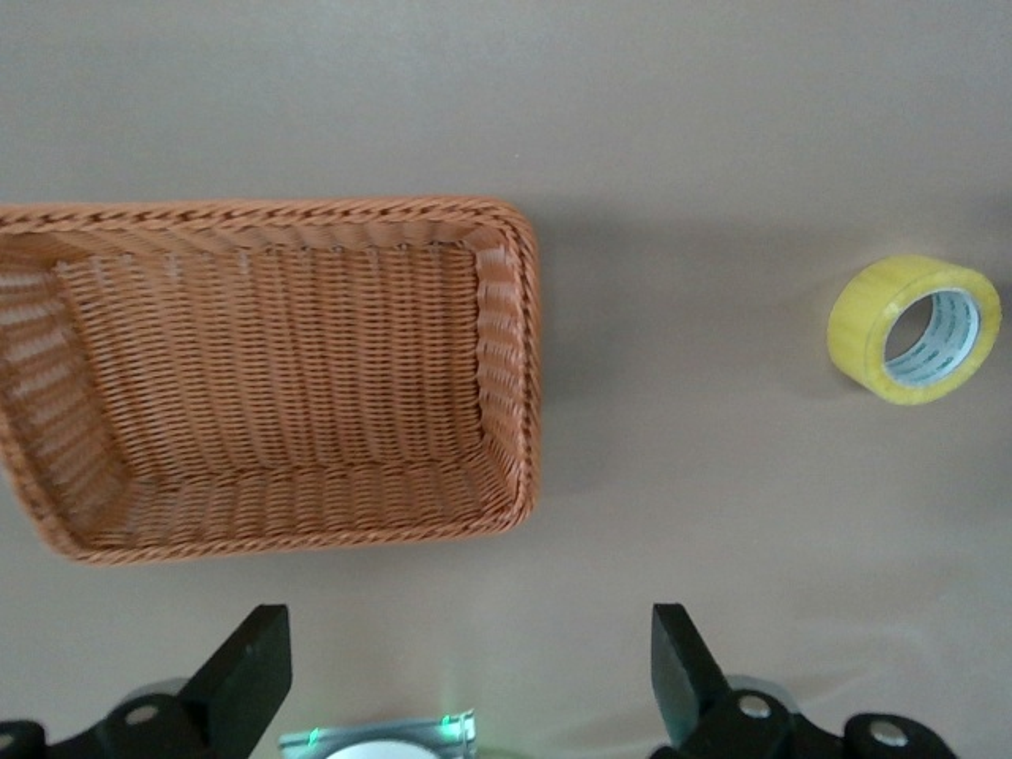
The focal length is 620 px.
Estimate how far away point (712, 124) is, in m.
0.407
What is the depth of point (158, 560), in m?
0.428
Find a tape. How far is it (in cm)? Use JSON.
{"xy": [862, 324], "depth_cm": 45.5}
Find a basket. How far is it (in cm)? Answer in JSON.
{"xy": [509, 364], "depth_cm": 42.3}
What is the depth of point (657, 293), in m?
0.452
